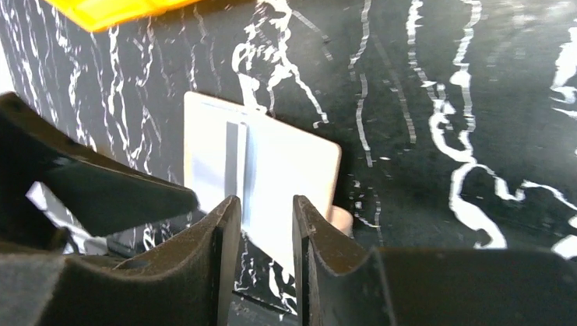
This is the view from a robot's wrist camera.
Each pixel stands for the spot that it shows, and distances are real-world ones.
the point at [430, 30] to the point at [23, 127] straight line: 21.5 centimeters
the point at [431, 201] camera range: 18.6 centimeters
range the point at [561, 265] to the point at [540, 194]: 15.0 centimeters
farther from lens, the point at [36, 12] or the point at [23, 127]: the point at [36, 12]
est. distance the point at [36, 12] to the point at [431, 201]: 54.3 centimeters
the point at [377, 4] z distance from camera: 17.9 centimeters
